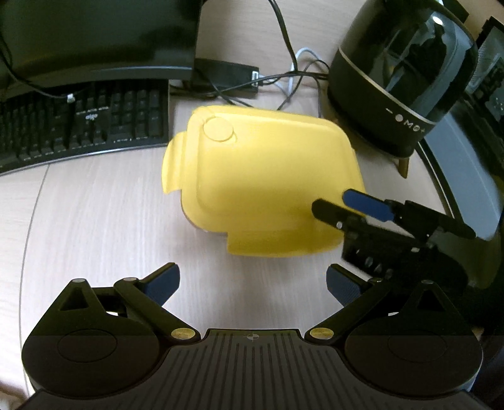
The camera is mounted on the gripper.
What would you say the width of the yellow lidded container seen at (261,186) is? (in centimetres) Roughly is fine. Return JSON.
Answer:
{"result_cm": 19}
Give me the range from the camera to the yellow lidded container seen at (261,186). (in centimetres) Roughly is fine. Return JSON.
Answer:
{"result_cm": 22}
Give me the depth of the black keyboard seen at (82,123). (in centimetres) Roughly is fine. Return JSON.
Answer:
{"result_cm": 25}
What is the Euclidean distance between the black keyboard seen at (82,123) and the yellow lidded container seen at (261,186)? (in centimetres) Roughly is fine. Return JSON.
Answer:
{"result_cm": 26}
